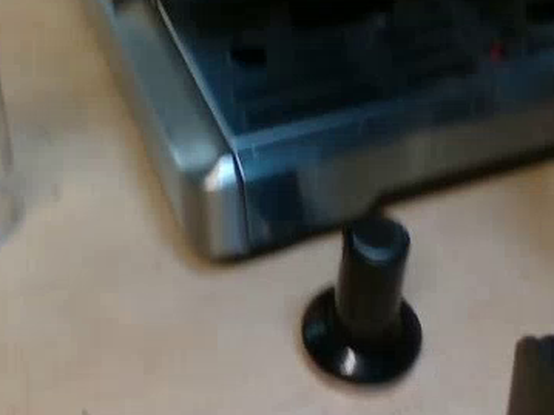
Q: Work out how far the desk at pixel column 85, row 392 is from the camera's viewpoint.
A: 14.8 inches.
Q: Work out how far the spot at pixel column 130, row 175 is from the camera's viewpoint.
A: 17.9 inches.
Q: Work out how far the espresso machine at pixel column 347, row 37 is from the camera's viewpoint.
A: 17.5 inches.
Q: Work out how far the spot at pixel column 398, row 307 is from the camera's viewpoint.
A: 14.7 inches.
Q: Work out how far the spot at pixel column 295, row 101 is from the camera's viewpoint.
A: 16.2 inches.
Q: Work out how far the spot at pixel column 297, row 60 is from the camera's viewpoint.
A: 16.9 inches.
